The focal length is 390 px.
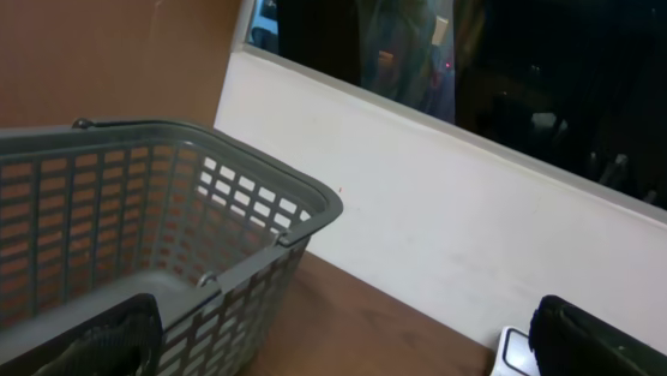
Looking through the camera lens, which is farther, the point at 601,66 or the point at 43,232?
the point at 601,66

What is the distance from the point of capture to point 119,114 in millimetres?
665

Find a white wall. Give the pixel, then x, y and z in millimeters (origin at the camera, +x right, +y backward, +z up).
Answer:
(438,250), at (212, -782, -125)

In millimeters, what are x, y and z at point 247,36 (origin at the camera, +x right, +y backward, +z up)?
(-195, -885, 346)

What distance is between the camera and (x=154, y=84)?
70.7 centimetres

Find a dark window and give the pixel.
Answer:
(558,59)

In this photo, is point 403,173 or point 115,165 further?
point 403,173

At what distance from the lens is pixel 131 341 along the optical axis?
8.9cm

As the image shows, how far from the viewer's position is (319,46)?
83.8 centimetres

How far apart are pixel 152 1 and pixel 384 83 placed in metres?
0.444

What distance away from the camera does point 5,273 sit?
0.413 meters

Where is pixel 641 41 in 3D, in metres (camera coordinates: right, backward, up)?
(0.515, -0.626, 0.245)

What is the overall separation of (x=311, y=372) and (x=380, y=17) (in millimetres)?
663

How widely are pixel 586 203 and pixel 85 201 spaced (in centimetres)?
76.4

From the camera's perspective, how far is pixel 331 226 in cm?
86.1

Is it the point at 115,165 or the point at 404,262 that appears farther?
the point at 404,262

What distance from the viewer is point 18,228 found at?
40.7 centimetres

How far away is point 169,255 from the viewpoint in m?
0.600

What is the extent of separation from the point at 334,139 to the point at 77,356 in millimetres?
765
